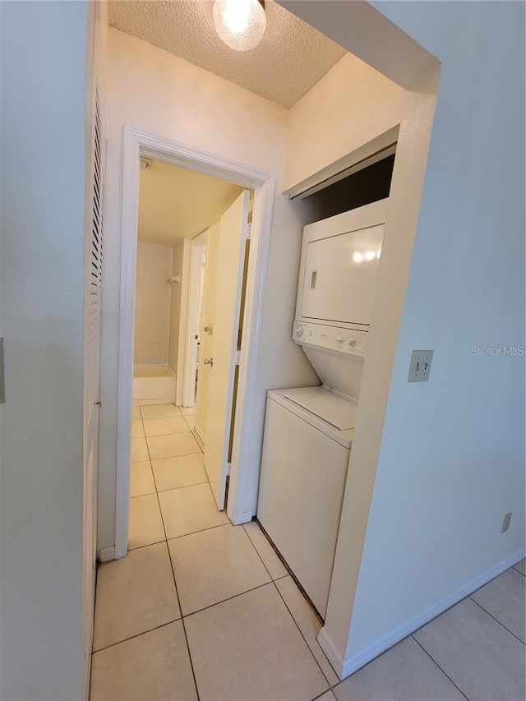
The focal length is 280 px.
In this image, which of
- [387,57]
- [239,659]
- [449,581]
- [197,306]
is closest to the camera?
[387,57]

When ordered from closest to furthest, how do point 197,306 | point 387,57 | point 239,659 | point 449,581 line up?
1. point 387,57
2. point 239,659
3. point 449,581
4. point 197,306

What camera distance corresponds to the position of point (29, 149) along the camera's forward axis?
52 cm

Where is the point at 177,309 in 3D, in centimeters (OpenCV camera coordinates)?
(-116, -56, 388)

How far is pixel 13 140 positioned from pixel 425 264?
1.05m

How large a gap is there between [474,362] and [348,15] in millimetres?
1184

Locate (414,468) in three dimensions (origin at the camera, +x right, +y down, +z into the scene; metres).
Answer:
(0.58, 0.46, 1.09)

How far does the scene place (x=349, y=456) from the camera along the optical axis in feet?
3.78

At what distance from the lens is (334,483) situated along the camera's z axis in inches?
48.4

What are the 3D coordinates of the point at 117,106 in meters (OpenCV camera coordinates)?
(-0.64, -1.06, 1.24)

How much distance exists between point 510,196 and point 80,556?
175cm

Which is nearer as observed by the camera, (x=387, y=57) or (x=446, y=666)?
(x=387, y=57)

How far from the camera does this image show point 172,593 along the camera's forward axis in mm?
1371

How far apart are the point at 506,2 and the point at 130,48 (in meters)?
1.37

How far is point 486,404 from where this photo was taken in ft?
4.15

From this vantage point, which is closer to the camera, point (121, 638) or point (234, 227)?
point (121, 638)

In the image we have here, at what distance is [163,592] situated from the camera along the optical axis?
1.38m

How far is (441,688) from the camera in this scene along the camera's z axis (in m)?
1.10

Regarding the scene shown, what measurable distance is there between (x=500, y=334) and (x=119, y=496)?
198 centimetres

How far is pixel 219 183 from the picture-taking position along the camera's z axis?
1926mm

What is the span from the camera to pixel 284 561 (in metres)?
1.60

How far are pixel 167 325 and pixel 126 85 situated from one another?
3.60 m

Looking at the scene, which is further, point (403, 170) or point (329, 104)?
point (329, 104)
